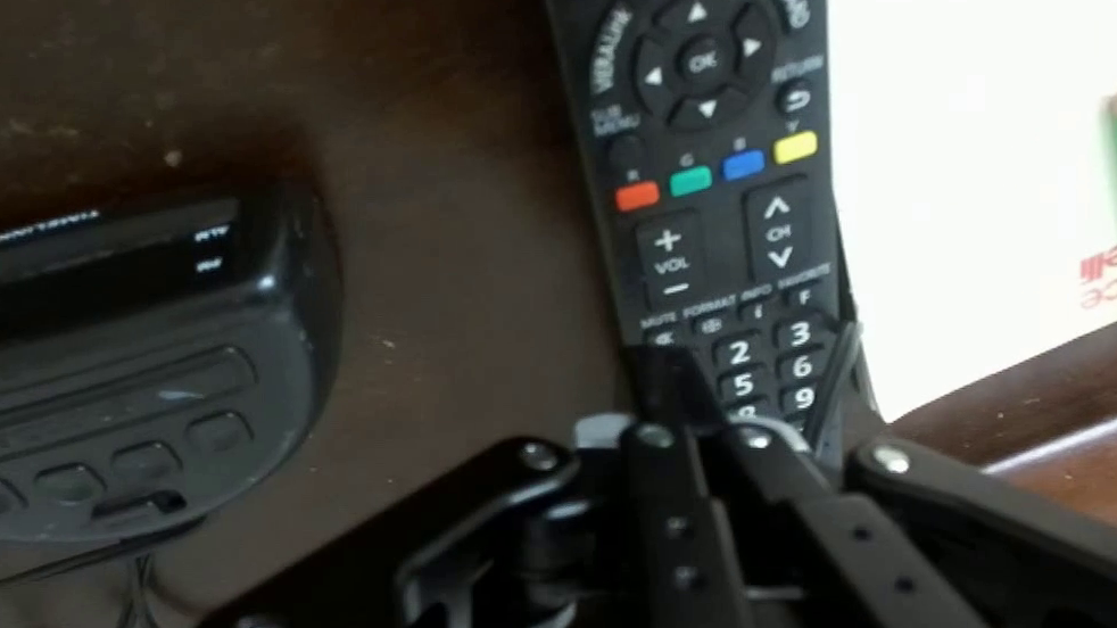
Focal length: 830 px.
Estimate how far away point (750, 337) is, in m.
0.187
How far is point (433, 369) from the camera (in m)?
0.215
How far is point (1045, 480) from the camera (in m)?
0.249
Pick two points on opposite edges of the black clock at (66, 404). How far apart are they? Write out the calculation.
True size: about 6.6 cm
Endpoints: (39, 223), (88, 541)
Apparent size = sqrt((88 - 39)^2 + (541 - 223)^2) = 322 px
